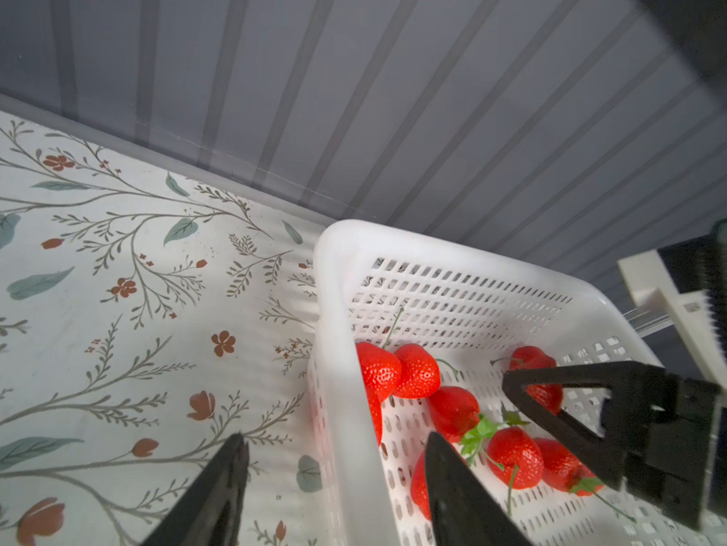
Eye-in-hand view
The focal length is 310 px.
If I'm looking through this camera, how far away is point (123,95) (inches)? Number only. 9.7
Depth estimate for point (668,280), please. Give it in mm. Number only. 201
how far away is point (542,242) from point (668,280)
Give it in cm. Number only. 28.8
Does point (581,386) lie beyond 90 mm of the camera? Yes.
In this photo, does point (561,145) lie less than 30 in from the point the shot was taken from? Yes.
